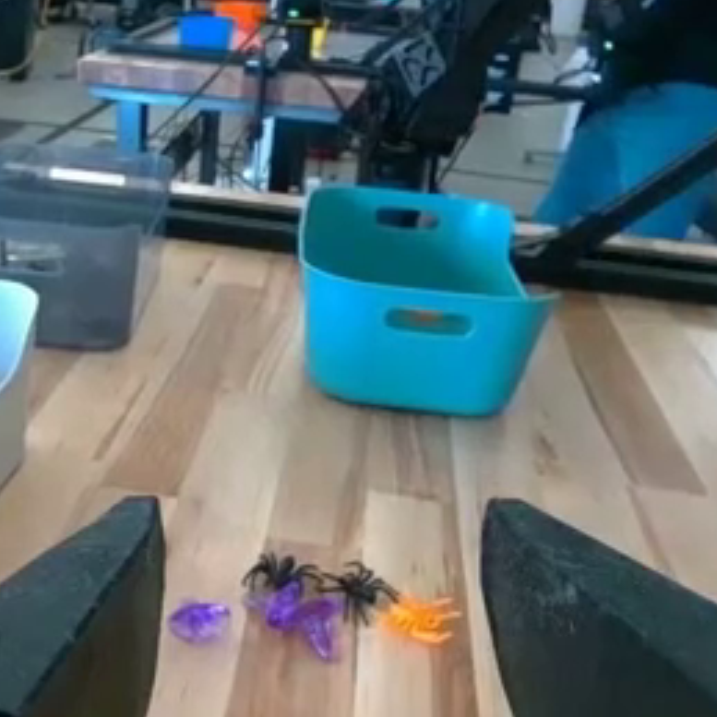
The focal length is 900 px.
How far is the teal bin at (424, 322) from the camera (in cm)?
47.6
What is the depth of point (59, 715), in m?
0.065
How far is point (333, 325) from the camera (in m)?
0.492
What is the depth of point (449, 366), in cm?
49.0
